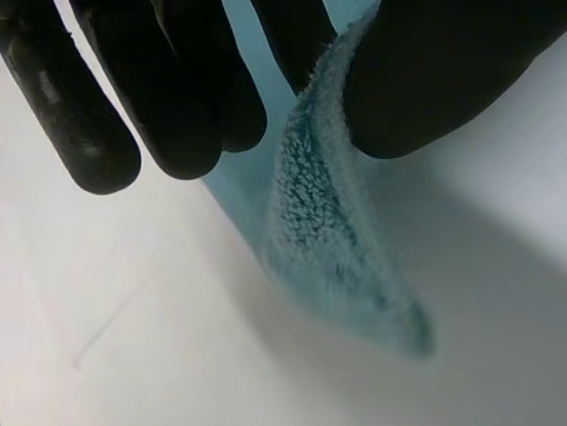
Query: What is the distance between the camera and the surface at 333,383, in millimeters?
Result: Approximately 274 mm
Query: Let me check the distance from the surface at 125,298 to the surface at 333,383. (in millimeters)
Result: Approximately 161 mm
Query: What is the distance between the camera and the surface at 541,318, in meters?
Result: Approximately 0.238 m
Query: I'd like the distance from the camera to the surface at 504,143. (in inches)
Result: Approximately 10.4 in
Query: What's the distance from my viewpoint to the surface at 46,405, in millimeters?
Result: Approximately 359 mm
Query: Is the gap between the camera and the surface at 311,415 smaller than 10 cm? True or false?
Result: False
